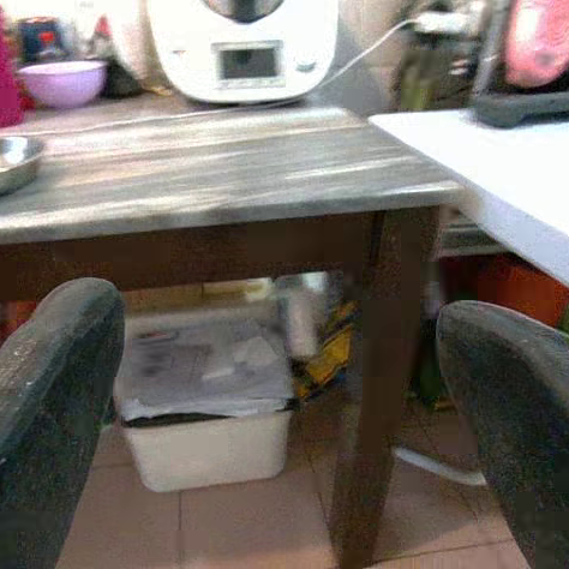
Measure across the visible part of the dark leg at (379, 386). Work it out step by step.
Actual size: about 6.9 cm
Edge pixels: (350, 381), (405, 391)
Size in the image = sqrt((405 - 350)^2 + (391 - 381)^2) = 56 px
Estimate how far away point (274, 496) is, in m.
0.961
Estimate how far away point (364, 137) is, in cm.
60.5
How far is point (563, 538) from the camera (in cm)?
6.7
